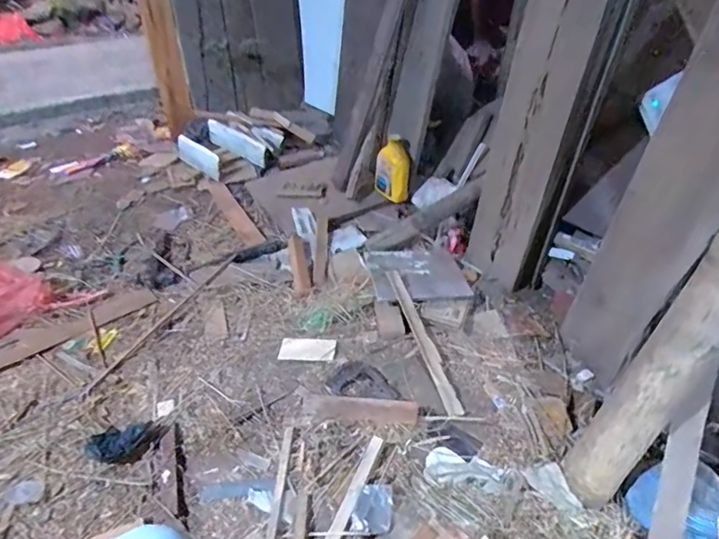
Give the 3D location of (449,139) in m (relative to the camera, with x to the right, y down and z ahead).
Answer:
(0.282, -0.407, 1.500)

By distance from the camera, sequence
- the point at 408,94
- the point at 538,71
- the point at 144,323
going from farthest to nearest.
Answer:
the point at 408,94, the point at 144,323, the point at 538,71

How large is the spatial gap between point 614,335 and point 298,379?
24.90 inches

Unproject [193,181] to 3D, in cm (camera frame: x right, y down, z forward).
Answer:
(-55.3, -29.4, 160.3)

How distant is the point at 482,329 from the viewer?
109.0cm

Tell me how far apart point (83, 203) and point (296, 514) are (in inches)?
47.05

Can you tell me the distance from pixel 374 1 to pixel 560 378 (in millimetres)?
1088

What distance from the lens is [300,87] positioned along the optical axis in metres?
2.084

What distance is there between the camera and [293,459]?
0.858 metres

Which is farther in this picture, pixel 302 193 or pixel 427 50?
pixel 302 193

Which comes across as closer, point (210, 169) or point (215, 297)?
point (215, 297)

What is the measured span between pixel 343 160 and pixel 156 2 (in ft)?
3.373

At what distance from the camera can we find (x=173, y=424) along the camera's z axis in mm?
913

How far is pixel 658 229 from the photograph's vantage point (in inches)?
32.99

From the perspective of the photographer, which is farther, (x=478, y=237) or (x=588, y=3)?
(x=478, y=237)

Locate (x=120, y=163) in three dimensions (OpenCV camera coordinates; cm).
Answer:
(-82.7, -36.5, 165.8)

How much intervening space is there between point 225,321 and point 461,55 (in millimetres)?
1144

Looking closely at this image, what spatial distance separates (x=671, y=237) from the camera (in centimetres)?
82.0

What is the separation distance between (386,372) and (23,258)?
98.7 centimetres

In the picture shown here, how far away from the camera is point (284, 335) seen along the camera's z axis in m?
1.094

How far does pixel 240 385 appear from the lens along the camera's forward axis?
98.6cm

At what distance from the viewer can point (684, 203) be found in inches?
31.38

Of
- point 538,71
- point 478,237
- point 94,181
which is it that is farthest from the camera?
point 94,181
